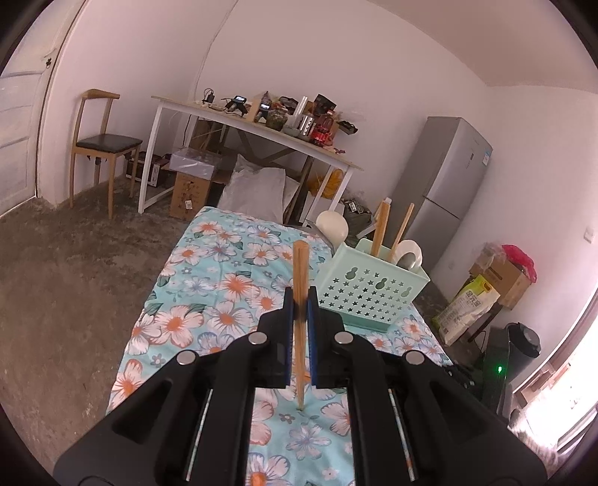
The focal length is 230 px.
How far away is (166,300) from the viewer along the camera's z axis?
0.27 m

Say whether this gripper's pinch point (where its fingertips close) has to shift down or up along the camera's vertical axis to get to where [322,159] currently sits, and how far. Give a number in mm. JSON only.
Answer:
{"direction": "up", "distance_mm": 420}

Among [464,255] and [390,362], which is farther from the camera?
[464,255]

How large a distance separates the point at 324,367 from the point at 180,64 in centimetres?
241.8

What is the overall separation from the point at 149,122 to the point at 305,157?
153.2cm

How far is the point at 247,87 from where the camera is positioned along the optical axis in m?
1.93

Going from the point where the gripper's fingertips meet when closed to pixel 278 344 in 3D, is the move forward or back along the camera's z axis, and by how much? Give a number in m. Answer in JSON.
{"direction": "back", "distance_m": 0.051}

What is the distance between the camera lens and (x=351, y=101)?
201.5cm

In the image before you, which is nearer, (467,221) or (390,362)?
(390,362)

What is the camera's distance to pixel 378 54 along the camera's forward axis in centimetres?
178.0

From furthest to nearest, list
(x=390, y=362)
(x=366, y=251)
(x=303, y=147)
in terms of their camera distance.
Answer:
(x=303, y=147)
(x=366, y=251)
(x=390, y=362)

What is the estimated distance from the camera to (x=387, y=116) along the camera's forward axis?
6.815ft

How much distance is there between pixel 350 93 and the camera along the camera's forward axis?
197.8 cm

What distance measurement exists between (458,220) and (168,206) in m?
2.60

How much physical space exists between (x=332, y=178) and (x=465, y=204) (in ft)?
4.62

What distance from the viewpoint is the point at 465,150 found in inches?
64.26

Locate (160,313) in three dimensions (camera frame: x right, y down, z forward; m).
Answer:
(-0.177, 0.095, 0.240)

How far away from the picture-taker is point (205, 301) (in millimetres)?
284

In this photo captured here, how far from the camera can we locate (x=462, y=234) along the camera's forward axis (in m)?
1.98

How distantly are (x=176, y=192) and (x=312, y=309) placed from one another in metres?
1.43

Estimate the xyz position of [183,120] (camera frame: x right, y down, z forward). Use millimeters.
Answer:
(-1199, -1200, 1921)

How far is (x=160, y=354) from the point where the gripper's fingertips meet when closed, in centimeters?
18.8

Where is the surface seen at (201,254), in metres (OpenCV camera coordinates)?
(-0.175, 0.029, 0.380)

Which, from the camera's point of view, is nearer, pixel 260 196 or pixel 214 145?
pixel 260 196

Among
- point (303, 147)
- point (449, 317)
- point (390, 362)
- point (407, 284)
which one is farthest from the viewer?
point (449, 317)

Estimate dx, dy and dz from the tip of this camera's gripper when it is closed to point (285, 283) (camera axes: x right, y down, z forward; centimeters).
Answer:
(-2.5, 4.6, 26.4)

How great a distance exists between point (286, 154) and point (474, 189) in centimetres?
194.4
